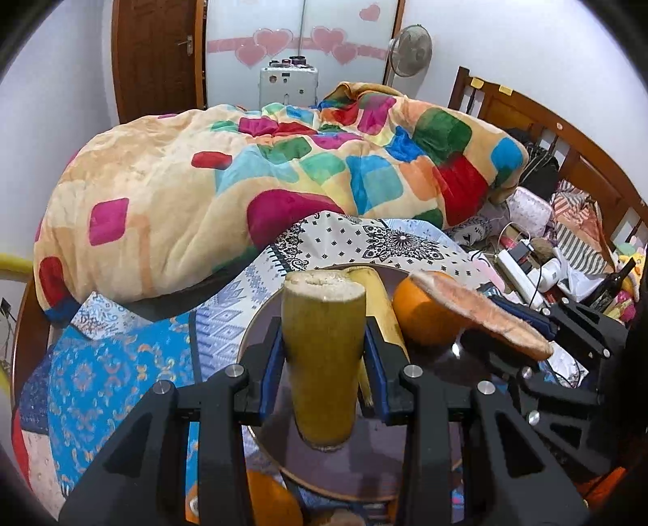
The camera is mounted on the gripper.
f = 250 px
What's the camera depth reading for the spot at pixel (300, 123)? Use a full sentence.
The spot at pixel (300, 123) appears at a camera distance of 73.9cm.
Note to self: check how much farther the spot at pixel (292, 97) is from the camera than the spot at pixel (294, 256). Use a full sentence.
The spot at pixel (292, 97) is farther from the camera than the spot at pixel (294, 256) by 96.2cm.
Verify: the spot at pixel (373, 68) has smaller depth from the camera than the spot at pixel (233, 305). (Y/N)
N.
Is the spot at pixel (186, 114) nearer to the camera than the spot at pixel (363, 425), or the other way round? Use a full sentence.
For the spot at pixel (363, 425) versus the spot at pixel (186, 114), closer to the camera is the spot at pixel (363, 425).
